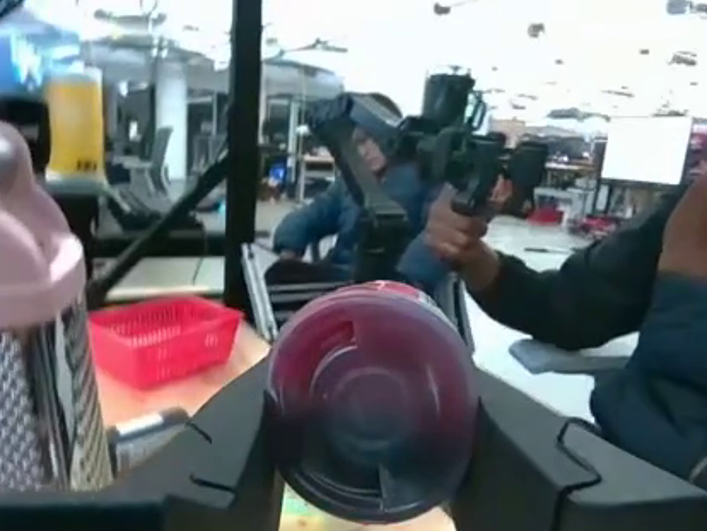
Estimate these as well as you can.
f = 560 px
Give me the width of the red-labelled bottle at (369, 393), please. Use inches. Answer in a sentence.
A gripper closing on the red-labelled bottle at (369, 393) needs an opening of about 1.2 inches.
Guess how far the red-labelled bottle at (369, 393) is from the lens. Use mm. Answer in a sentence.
Looking through the camera, the red-labelled bottle at (369, 393) is about 81 millimetres away.
